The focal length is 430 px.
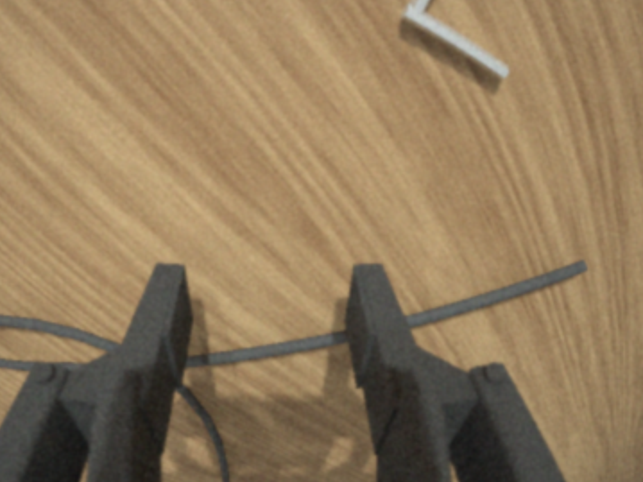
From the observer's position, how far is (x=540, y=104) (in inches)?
3.71

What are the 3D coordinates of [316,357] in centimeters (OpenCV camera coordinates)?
(-0.1, 4.0, 14.5)

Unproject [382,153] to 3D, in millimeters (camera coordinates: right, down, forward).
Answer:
(15, -21, 100)

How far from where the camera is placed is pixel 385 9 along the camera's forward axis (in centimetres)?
7.9

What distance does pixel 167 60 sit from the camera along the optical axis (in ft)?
0.266

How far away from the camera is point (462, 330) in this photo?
5.64 inches

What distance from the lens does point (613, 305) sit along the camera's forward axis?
0.148m

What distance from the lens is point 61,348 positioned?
0.137 meters

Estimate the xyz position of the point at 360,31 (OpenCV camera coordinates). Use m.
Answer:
(0.009, -0.043, 0.082)

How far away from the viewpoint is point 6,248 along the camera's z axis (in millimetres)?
107

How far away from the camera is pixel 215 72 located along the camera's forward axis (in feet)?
0.276

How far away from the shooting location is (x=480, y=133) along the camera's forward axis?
0.098m
